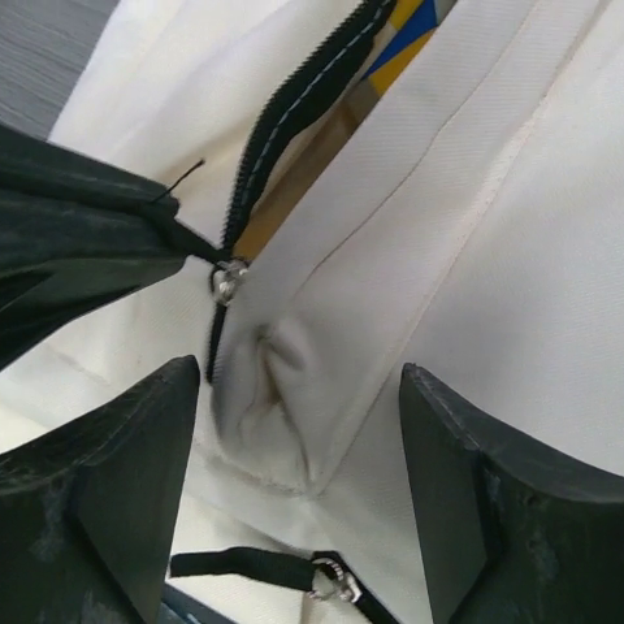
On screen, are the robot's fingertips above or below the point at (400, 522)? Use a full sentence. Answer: The robot's fingertips appear above the point at (400, 522) in the picture.
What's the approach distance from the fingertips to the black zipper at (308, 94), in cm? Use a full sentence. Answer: The black zipper at (308, 94) lies ahead of the gripper tips, along the gripper axis, by 5.9 centimeters.
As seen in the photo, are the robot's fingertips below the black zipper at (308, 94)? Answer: Yep.
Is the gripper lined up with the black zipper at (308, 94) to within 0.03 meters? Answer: nope
